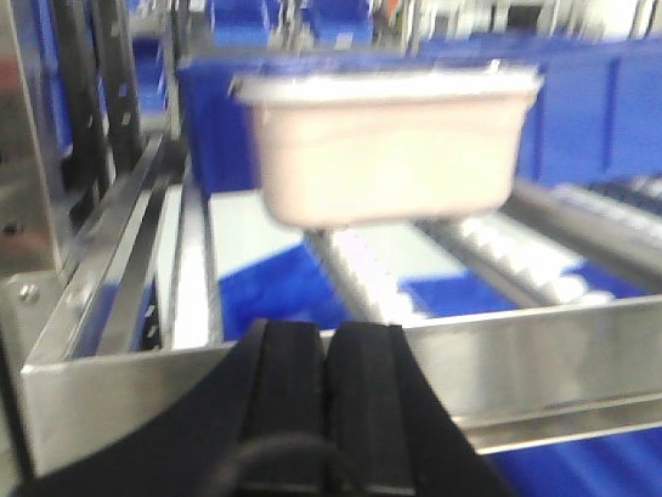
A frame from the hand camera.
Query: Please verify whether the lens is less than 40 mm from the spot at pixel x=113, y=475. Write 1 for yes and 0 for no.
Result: 0
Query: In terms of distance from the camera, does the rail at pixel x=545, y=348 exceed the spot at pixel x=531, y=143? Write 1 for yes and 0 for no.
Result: 0
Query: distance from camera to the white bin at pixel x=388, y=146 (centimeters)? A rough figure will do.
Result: 58 cm.
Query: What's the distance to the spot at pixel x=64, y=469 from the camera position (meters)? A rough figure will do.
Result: 0.06 m.
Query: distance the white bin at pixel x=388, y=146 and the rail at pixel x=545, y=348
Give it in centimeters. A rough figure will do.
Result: 26 cm.
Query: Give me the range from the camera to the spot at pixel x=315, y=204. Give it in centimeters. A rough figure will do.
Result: 61 cm.
